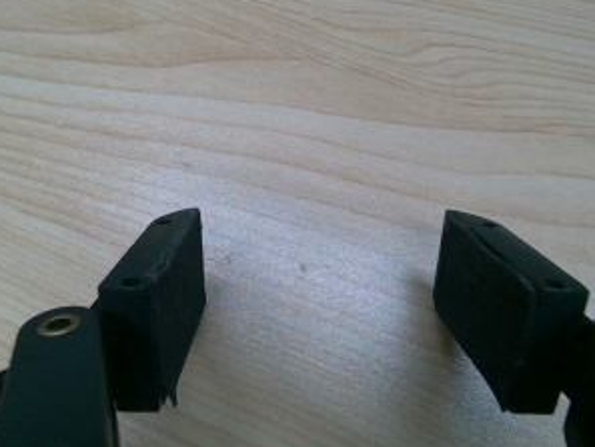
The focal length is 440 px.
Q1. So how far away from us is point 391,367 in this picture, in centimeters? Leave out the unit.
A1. 9.9

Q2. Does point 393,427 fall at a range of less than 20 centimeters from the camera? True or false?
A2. true

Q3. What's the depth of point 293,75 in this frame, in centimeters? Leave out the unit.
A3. 14.6

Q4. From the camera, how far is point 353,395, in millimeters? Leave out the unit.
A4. 96

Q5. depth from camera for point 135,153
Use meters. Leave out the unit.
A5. 0.128

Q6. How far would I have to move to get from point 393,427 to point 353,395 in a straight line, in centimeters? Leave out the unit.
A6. 1.0

